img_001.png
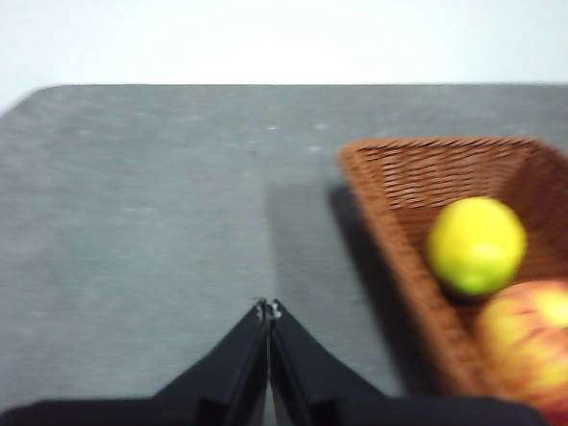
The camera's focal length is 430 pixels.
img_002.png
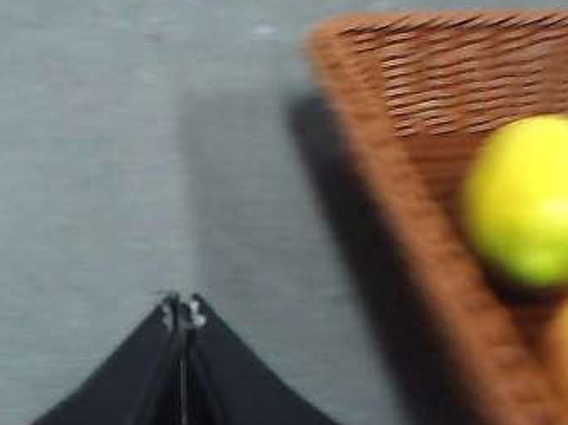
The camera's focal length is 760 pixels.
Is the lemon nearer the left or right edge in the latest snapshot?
Right.
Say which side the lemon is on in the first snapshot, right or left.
Right.
